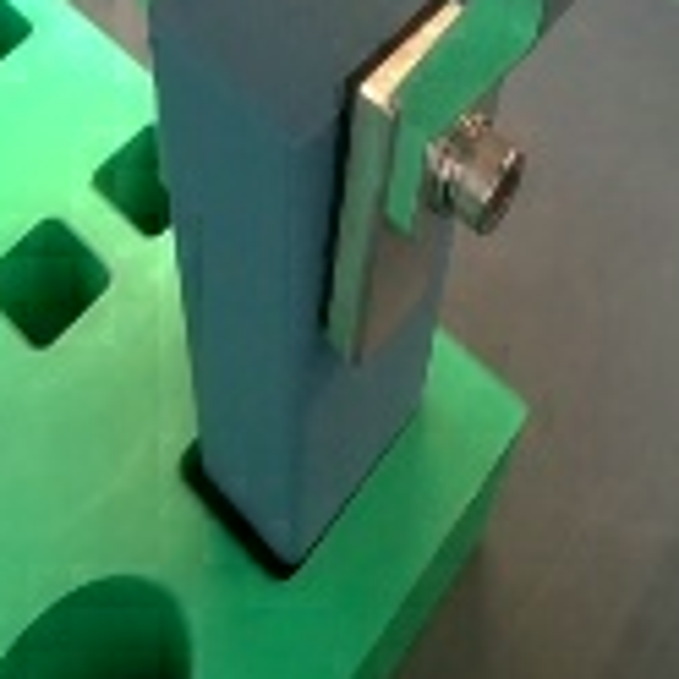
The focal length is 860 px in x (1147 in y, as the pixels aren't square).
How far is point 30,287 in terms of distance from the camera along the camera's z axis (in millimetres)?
235

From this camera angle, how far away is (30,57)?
258 millimetres

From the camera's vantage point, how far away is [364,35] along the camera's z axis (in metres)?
0.12

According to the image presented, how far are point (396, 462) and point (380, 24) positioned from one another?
9.8cm

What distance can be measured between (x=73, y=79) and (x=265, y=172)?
0.514 ft

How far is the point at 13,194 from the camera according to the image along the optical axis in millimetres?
232

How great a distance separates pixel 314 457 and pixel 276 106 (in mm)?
66

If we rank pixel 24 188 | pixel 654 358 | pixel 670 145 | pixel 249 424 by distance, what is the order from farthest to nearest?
pixel 670 145 → pixel 654 358 → pixel 24 188 → pixel 249 424

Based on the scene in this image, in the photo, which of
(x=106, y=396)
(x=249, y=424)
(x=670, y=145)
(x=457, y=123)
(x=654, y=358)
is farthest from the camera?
(x=670, y=145)

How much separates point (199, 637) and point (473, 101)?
0.355ft

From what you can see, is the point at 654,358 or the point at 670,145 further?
the point at 670,145

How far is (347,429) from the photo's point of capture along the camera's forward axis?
0.18m

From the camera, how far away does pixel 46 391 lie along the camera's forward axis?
0.20m

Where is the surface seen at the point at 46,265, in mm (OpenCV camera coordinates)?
(-83, -16, 236)

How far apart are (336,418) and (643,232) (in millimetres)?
185

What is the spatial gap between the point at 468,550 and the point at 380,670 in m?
0.04

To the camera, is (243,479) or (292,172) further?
(243,479)

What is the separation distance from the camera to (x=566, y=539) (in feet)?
0.84

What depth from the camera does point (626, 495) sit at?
10.45 inches

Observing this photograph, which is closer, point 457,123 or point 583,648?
point 457,123

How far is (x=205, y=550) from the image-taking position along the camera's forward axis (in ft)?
0.62

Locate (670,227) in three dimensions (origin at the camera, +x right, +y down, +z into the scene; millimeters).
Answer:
(115, -29, 319)

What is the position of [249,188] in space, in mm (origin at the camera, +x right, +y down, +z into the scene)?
(-13, -16, 126)
